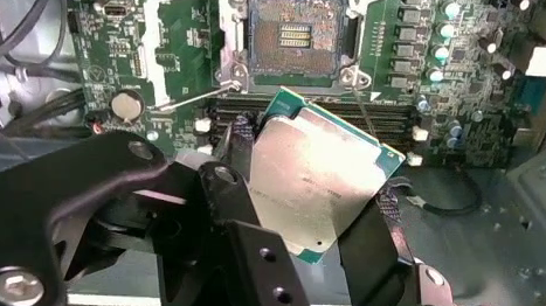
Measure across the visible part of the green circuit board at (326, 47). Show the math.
True span ≈ 27.8 cm
Edges: (75, 47), (508, 47)
Apparent span = 508 − 75 = 433 px
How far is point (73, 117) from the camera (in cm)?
34.6
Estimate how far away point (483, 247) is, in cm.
27.4
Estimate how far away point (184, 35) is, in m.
0.293
